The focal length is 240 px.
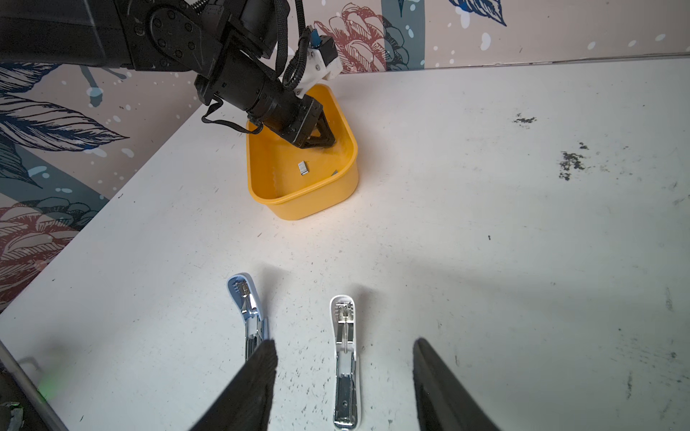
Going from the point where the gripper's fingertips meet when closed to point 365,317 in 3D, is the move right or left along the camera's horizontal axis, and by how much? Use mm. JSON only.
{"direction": "right", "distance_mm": 25}

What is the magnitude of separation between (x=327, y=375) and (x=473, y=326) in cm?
15.5

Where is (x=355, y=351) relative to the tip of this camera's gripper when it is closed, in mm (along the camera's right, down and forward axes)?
(12, 82, 151)

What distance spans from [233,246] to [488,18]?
57.8cm

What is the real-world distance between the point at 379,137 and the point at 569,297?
12.48 inches

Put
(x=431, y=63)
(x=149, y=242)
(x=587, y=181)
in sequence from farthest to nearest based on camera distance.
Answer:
(x=431, y=63), (x=149, y=242), (x=587, y=181)

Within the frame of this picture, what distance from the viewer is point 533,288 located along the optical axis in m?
0.245

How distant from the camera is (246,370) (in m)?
0.075

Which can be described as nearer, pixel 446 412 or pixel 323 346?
pixel 446 412

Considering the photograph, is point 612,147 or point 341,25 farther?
point 341,25

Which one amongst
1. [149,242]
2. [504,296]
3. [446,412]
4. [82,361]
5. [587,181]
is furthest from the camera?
[149,242]

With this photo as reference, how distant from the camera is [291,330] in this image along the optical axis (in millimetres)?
286

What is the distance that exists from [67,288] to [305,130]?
49.7 cm

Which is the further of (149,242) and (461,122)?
(149,242)

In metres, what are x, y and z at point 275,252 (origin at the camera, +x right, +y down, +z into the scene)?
(-0.100, 0.055, 0.351)

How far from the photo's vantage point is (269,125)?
336 millimetres

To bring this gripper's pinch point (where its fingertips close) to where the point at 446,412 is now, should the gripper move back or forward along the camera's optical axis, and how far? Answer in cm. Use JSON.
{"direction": "back", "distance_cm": 3.1}

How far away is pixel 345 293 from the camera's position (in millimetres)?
292

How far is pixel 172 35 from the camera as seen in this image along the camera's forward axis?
21.9 centimetres

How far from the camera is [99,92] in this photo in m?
0.552

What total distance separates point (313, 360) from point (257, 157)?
29.8cm

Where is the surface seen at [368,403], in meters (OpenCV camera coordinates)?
(0.023, 0.172, 0.231)

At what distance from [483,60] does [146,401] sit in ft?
2.420

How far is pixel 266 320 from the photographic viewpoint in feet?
0.969

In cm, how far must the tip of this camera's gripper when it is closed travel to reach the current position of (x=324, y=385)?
19.4

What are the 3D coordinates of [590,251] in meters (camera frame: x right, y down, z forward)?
(0.255, 0.039, 0.250)

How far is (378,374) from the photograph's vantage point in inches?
9.50
